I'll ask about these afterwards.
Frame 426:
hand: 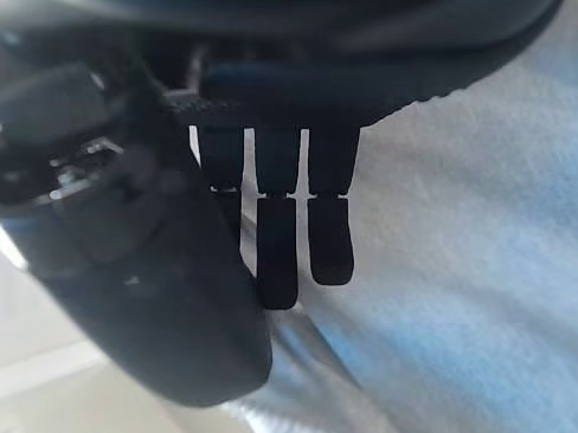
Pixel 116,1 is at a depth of 1.7 in.
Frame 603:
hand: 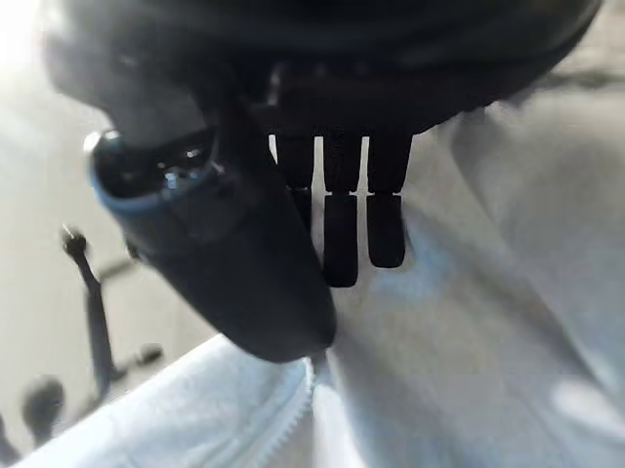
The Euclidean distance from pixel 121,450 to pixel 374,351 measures 4.4 in.
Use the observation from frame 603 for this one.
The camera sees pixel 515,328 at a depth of 4.4 in.
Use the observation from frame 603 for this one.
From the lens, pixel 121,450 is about 4.8 in away.
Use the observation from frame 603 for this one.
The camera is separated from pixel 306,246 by 2.7 in.
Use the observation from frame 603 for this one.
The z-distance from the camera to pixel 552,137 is 4.4 in.
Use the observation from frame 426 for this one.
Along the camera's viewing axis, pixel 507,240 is 4.3 in out.
